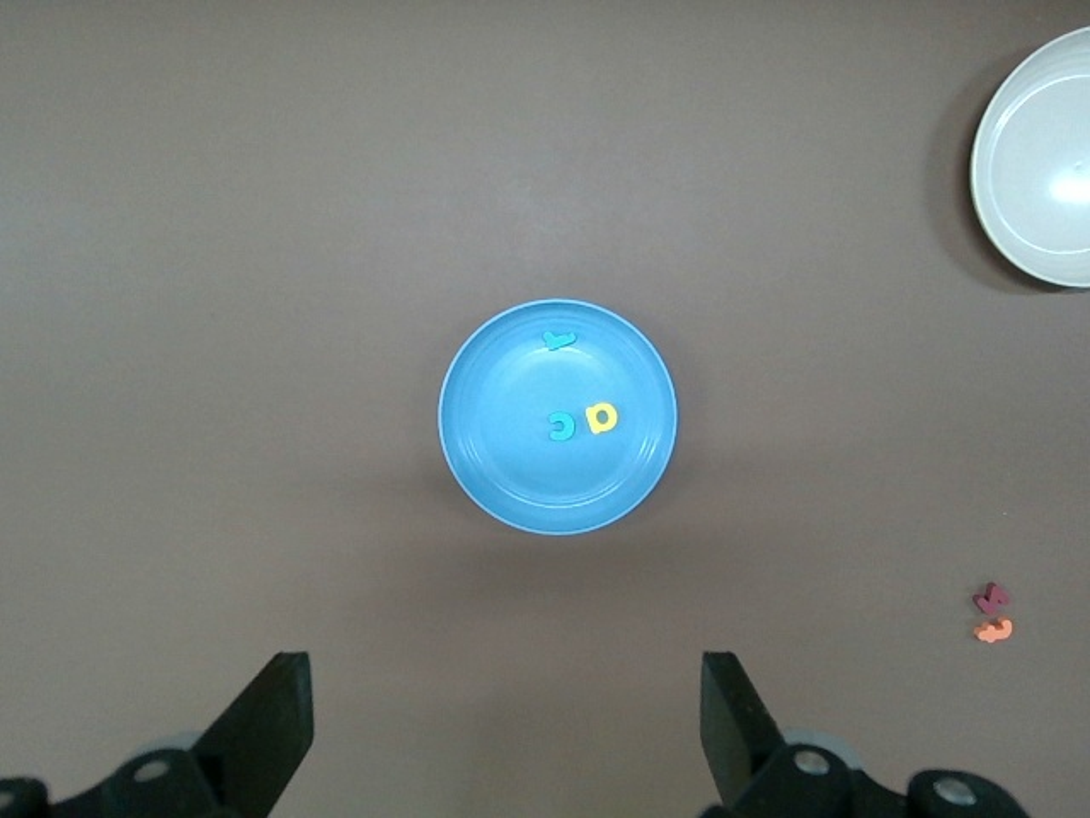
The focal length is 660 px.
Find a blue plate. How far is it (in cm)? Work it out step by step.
Location: (557, 404)
Opposite edges: (438, 417), (676, 417)
Span in pixels = 676 − 438 = 238 px
True span ≈ 19.8 cm
Depth = focal length × true span / span in pixels = 660 × 19.8 / 238 = 54.9 cm
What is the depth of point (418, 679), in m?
0.607
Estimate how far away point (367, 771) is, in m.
0.621
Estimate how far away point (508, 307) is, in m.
0.557
